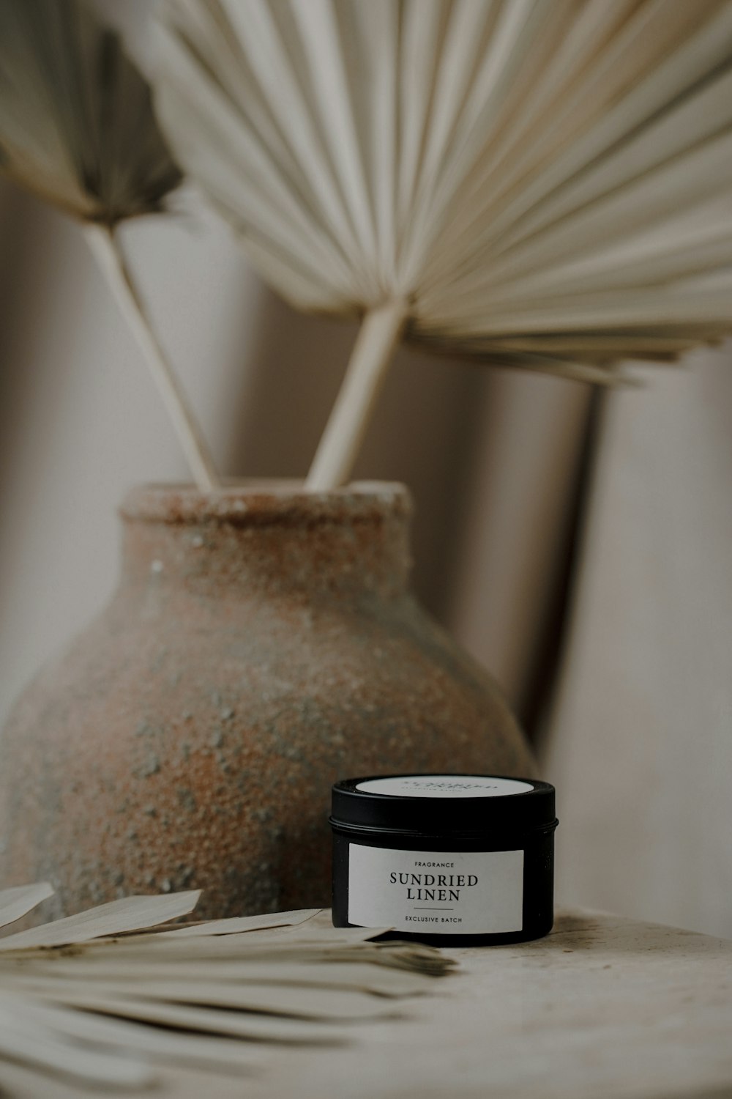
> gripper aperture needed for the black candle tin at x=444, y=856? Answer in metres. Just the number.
0.078
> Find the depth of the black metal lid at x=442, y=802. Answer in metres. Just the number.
0.686
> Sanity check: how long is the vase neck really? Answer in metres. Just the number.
0.117
